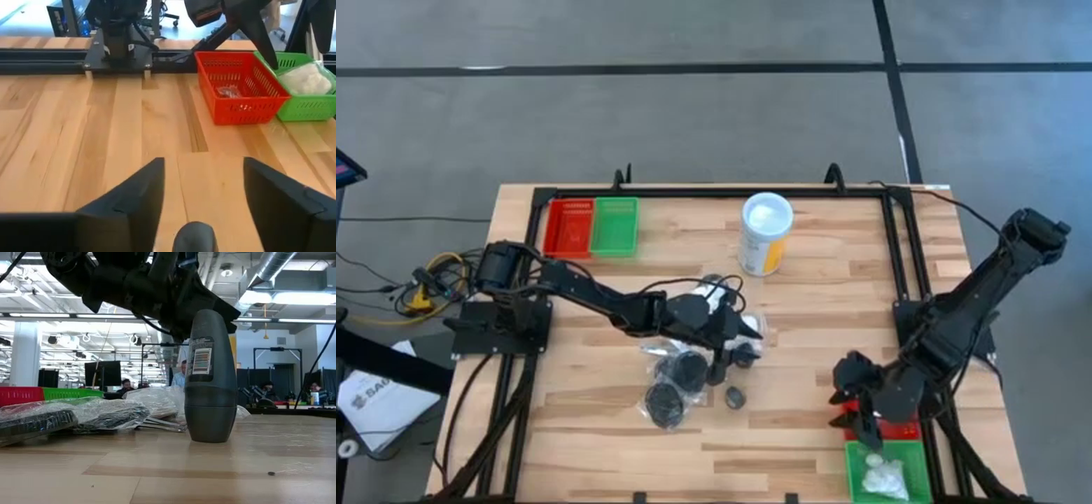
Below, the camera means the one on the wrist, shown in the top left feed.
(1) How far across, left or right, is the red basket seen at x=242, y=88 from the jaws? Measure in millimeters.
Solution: right: 95 millimetres
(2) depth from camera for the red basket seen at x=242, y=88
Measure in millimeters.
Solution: 435 millimetres
